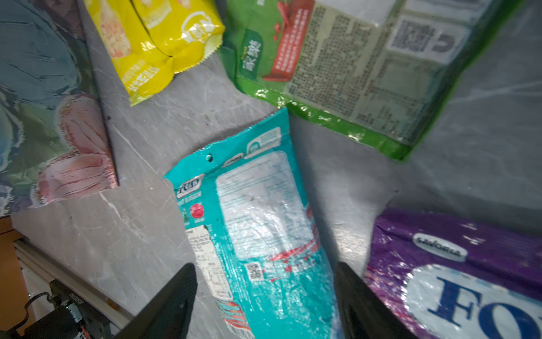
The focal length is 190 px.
Input: How far does the purple packet @ [440, 263] lie from the point of view of this shot? Measure in millimeters. Digits only.
Output: 104
Input: How far apart, point to point, are the teal packet @ [258, 205] and the purple packet @ [440, 263]? Measure in millimeters. Digits only.
Output: 106
Input: camera to point [138, 162] longer than camera to point [284, 45]?
Output: yep
Input: how far apart point [138, 162] and point [134, 24]
Measure in millimeters. Digits only.
Output: 130
Input: How far does the camera sit from the teal packet @ [258, 205]? Measure in millimeters. Digits only.
Output: 125
Input: Camera distance of point [134, 24]? Measure in millimeters. Digits only.
Output: 140
Input: From where this photo was taken, how far away is point [93, 46]? Measure in millimeters. Digits only.
Output: 211
Input: Would you say point [91, 270] is behind point [335, 82], depth-wise, from the camera's view?
Output: yep
